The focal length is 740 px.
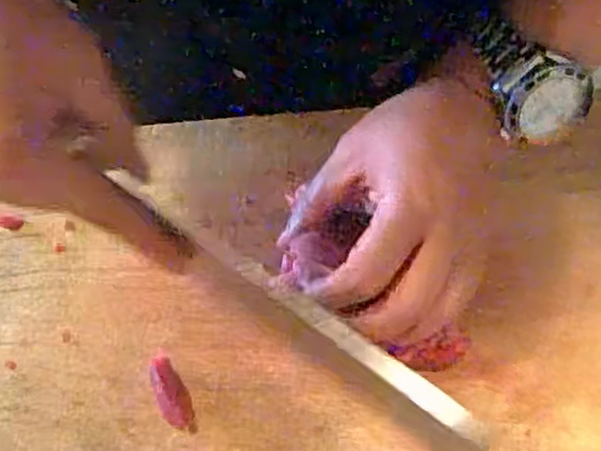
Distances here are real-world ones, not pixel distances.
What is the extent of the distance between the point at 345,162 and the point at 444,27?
0.247ft

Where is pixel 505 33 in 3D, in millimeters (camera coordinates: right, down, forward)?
(91, -85, 332)

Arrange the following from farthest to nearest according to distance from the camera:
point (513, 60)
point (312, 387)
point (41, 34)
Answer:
1. point (312, 387)
2. point (513, 60)
3. point (41, 34)

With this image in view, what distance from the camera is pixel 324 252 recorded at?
345 mm

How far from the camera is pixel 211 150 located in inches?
16.60

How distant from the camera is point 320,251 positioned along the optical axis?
346 millimetres

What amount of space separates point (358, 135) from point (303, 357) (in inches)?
4.59

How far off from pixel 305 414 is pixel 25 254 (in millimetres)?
173

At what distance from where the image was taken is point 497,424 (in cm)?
34.9

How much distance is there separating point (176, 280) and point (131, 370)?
5.2 centimetres

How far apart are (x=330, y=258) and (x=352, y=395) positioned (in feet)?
0.254

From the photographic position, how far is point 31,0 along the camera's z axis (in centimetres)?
26.5

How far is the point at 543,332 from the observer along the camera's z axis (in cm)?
36.5

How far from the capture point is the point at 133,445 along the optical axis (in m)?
0.365

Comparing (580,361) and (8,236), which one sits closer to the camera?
(580,361)

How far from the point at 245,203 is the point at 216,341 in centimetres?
8.1

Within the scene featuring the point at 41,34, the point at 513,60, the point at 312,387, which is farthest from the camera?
the point at 312,387

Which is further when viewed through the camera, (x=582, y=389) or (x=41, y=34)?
(x=582, y=389)

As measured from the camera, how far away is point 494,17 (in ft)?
1.081

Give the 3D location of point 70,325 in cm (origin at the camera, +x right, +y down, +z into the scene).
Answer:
(-12.1, 5.3, 38.8)

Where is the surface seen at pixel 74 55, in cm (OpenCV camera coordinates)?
(-8.1, -6.1, 27.5)

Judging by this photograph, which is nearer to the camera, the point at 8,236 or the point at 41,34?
the point at 41,34

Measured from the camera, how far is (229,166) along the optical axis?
16.54 inches
